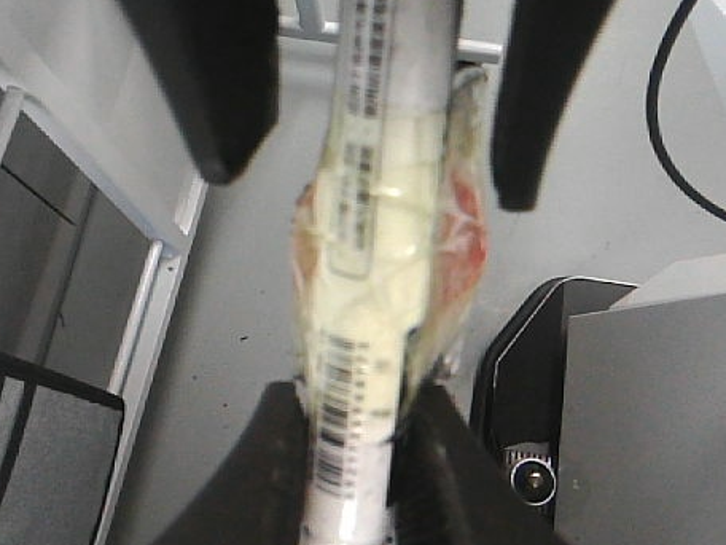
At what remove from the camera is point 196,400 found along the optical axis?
109.5 centimetres

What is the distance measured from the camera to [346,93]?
0.089 meters

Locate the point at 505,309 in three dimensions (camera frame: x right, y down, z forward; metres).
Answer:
(0.203, 0.053, 1.125)

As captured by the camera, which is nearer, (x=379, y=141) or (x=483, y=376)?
(x=379, y=141)

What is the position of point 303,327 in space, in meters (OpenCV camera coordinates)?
(-0.008, 0.007, 0.104)

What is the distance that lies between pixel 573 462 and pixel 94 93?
2.023 feet

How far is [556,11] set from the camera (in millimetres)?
75

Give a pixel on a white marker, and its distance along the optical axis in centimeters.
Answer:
(381, 107), 8.8 centimeters

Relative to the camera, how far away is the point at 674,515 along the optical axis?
63.4 cm

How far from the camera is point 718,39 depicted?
16.95 inches

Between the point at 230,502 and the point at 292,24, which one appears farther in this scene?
the point at 292,24

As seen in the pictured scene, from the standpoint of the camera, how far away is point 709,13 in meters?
0.422

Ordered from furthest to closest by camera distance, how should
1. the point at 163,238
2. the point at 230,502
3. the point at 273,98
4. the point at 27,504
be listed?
the point at 163,238
the point at 27,504
the point at 273,98
the point at 230,502

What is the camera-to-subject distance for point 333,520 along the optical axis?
0.347 ft

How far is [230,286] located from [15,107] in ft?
2.401

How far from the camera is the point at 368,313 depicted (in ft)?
0.314

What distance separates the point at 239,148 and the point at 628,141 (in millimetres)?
1184

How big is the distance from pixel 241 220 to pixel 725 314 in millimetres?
743
